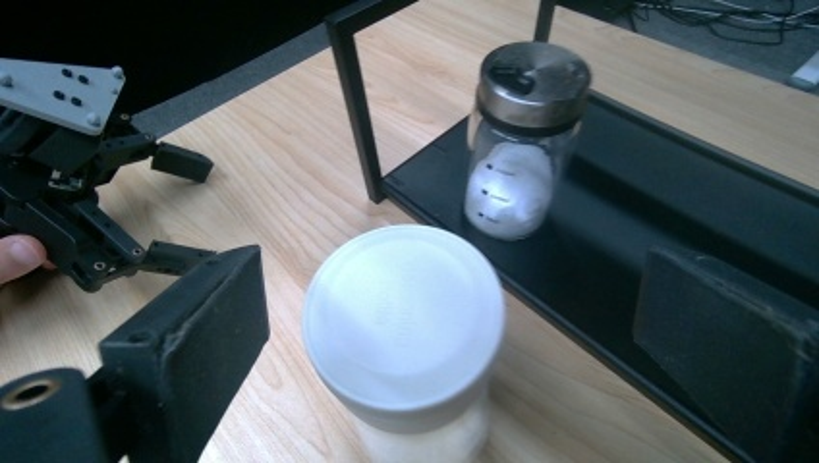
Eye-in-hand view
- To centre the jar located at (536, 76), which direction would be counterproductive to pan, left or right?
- left
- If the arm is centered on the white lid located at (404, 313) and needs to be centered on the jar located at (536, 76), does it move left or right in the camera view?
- right
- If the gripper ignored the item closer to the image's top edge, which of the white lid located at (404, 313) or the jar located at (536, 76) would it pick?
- the white lid
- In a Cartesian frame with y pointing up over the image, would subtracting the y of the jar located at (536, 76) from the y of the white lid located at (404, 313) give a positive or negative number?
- negative
